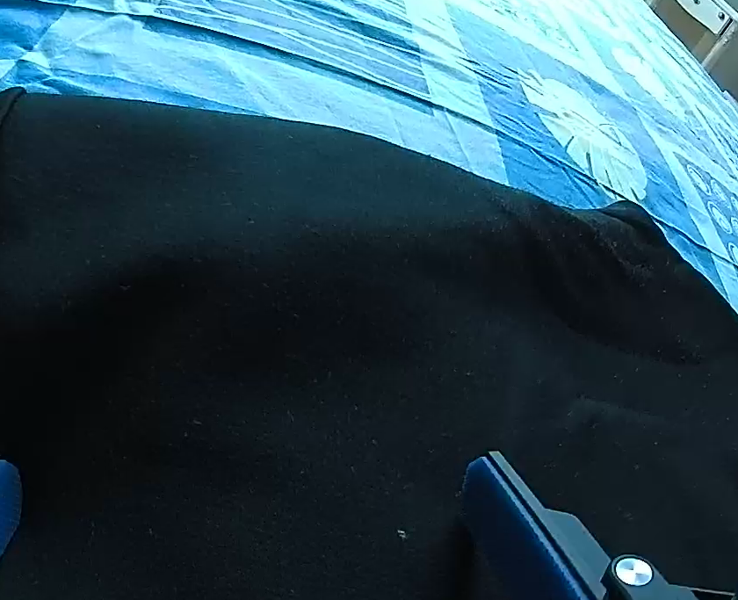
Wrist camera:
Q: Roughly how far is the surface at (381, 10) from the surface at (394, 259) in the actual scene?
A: Somewhere around 24.7cm.
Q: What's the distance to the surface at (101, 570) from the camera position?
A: Around 8.4cm.
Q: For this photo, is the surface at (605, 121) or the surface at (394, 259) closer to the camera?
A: That's the surface at (394, 259).
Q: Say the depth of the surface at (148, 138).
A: Its depth is about 12.5cm.
